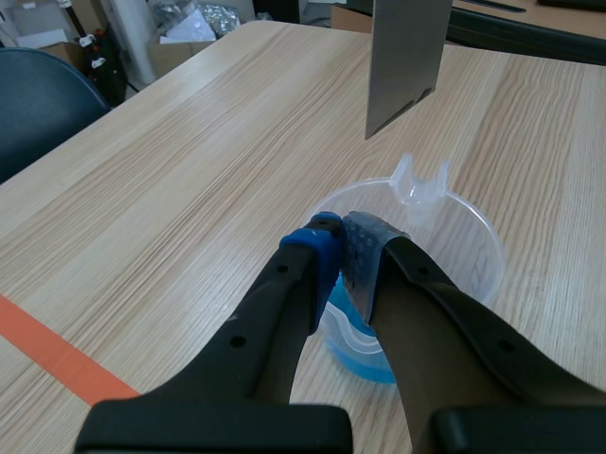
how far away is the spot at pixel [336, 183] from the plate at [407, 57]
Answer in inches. Just about 8.0 inches.
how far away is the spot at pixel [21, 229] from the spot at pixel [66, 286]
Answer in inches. Just about 3.6 inches.
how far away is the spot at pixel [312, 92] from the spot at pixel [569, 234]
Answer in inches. Just about 11.8 inches.
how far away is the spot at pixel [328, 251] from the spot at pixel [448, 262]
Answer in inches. Just about 4.7 inches.
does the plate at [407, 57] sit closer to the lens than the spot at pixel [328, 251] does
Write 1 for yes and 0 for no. 0
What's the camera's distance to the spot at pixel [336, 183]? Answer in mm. Looks like 331 millimetres.
